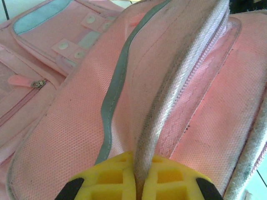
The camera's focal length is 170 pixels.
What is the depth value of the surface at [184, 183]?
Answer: ~0.061 m
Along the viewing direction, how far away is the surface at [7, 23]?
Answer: ~0.295 m
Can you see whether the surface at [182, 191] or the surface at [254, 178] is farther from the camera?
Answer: The surface at [254, 178]
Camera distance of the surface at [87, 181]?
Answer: ~0.062 m
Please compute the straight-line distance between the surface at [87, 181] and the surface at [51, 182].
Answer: ~0.078 m
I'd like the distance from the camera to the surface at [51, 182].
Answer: ~0.120 m
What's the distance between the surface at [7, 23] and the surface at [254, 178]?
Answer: ~0.596 m
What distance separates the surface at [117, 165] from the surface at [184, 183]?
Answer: ~0.030 m
